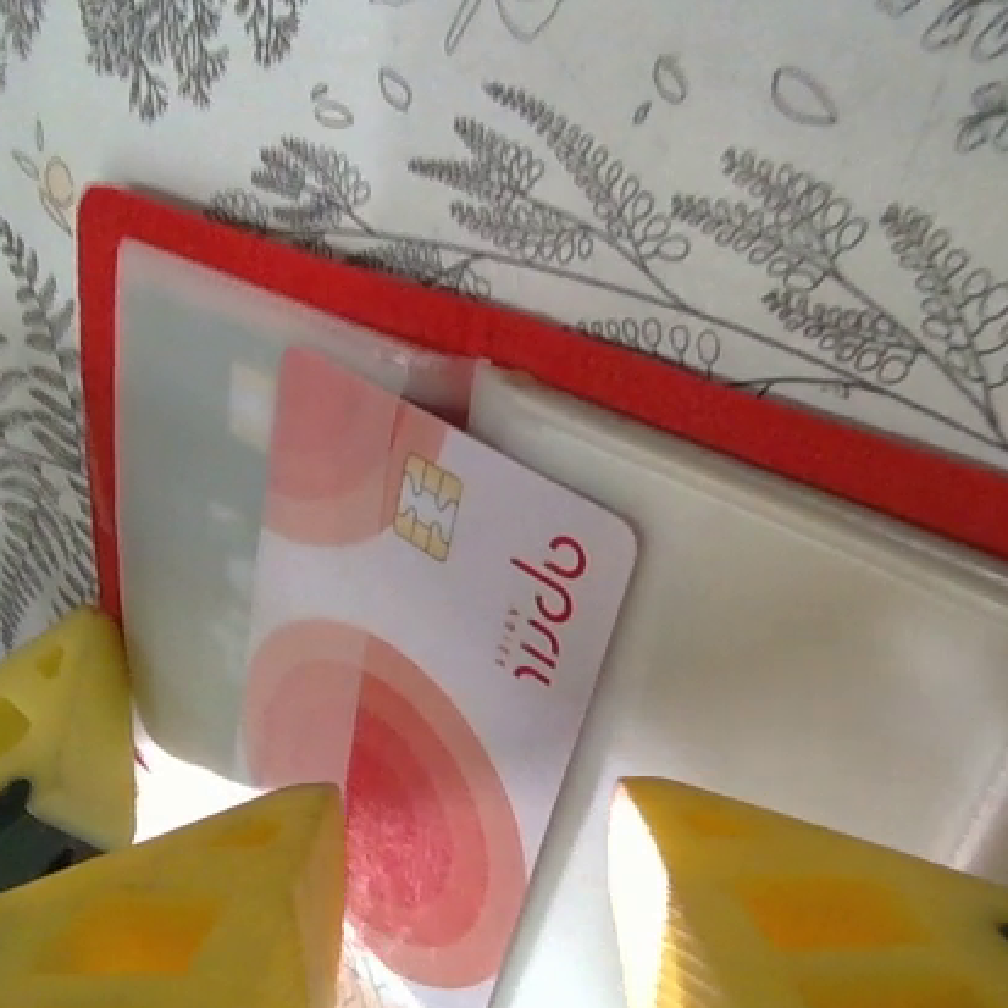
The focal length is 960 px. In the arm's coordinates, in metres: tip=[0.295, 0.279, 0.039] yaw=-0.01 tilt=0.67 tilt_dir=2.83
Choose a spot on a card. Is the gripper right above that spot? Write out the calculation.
Card: at (442, 586)
Where the gripper would land: (591, 731)
Offset right in the picture: about -0.020 m
Offset up in the picture: about 0.013 m
Picture right, in the arm's axes = (cos(yaw), sin(yaw)) = (cos(-0.01), sin(-0.01)) = (1.000, -0.010)
Picture up, in the arm's axes = (-sin(yaw), cos(yaw)) = (0.010, 1.000)
Move = offset right * picture right + offset up * picture up = -0.020 * (1.000, -0.010) + 0.013 * (0.010, 1.000) = (-0.020, 0.013) m
Goal = tip + move = (0.295, 0.279) + (-0.020, 0.013) = (0.275, 0.292) m
Length of the move = sqrt((-0.020)^2 + 0.013^2) = 0.024 m
Lined up (within 0.02 m)? 0.024 >= 0.02, so no
